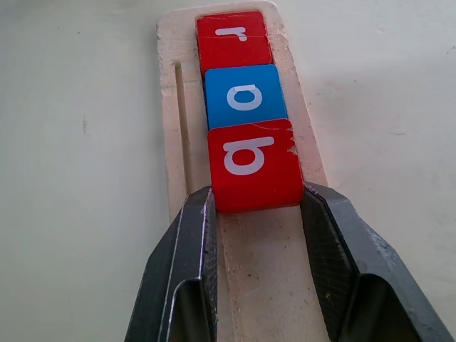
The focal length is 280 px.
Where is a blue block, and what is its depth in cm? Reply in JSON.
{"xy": [244, 94], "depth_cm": 10.6}
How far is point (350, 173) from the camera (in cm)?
10.9
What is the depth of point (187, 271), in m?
0.060
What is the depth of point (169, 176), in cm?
10.6
